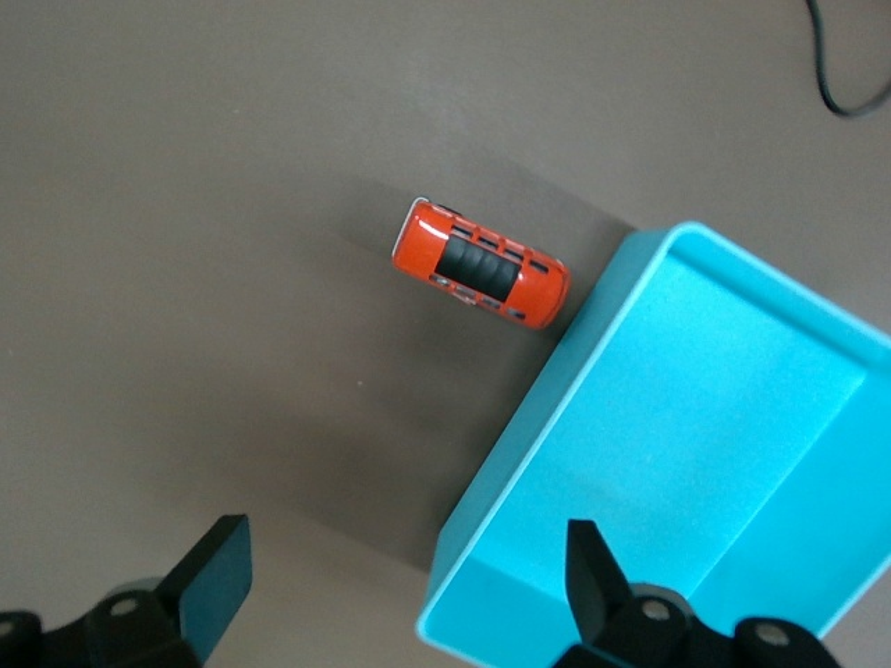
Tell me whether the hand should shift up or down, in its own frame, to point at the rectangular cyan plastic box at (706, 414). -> Down
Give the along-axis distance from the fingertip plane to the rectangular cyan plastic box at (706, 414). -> 0.248 m
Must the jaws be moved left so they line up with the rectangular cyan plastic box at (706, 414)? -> No
